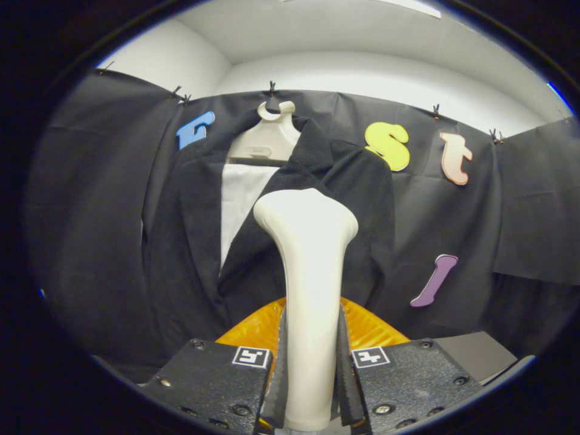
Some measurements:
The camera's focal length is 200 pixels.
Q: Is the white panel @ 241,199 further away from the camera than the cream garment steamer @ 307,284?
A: yep
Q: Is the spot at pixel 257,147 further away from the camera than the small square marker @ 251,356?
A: yep
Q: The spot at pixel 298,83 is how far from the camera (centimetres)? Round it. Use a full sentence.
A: The spot at pixel 298,83 is at a depth of 76 cm.
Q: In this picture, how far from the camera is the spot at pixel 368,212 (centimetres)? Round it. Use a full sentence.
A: The spot at pixel 368,212 lies at roughly 25 cm from the camera.
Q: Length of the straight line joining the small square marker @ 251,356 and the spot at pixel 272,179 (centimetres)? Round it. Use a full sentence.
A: The straight-line distance between the small square marker @ 251,356 and the spot at pixel 272,179 is 23 cm.
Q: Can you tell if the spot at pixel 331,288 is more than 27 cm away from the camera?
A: nope
